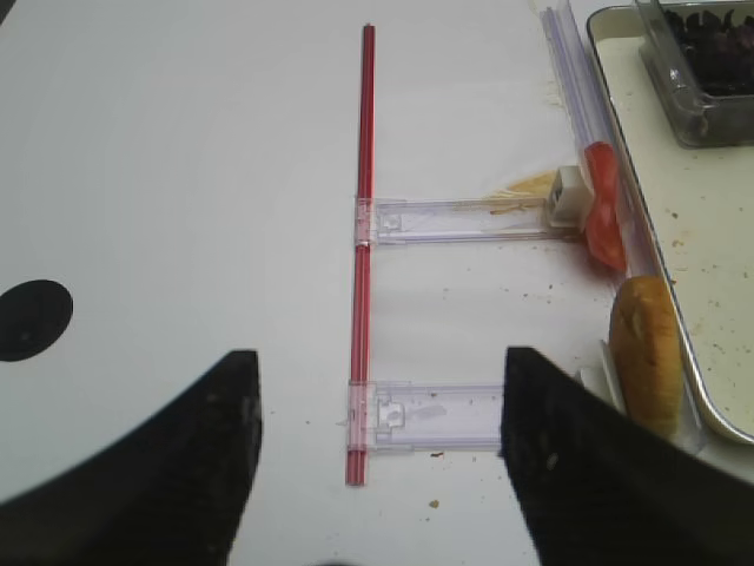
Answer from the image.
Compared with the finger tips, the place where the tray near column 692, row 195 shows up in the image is higher.
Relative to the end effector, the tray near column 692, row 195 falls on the right.
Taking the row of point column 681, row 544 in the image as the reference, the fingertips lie above it.
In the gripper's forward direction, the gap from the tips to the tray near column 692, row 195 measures 11in.
